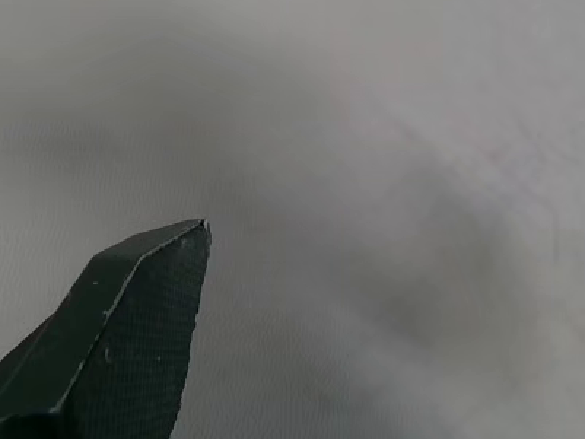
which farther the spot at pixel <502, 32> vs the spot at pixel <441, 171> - The spot at pixel <502, 32>
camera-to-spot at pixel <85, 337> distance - 6.5 cm
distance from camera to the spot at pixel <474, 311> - 12.3 cm
